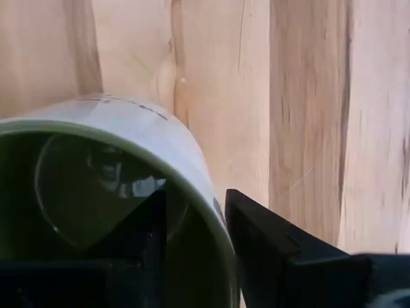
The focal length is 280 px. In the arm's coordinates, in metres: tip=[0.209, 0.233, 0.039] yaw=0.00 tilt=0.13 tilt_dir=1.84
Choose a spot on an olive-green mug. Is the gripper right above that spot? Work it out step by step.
Olive-green mug: at (63, 178)
Going straight down, the gripper lands at: (193, 167)
Gap right in the picture ≈ -0.069 m
Gap up in the picture ≈ -0.003 m
Picture right, in the arm's axes = (cos(yaw), sin(yaw)) = (cos(0.00), sin(0.00)) = (1.000, 0.000)
Picture up, in the arm's axes = (-sin(yaw), cos(yaw)) = (0.000, 1.000)
Move = gap right × picture right + gap up × picture up = -0.069 × (1.000, 0.000) + (-0.003) × (0.000, 1.000) = (-0.069, -0.003) m
Goal = tip + move = (0.209, 0.233) + (-0.069, -0.003) = (0.140, 0.230) m
Length of the move = √((-0.069)² + (-0.003)²) = 0.069 m
Lined up (within 0.02 m)? 0.069 ≥ 0.02, so no
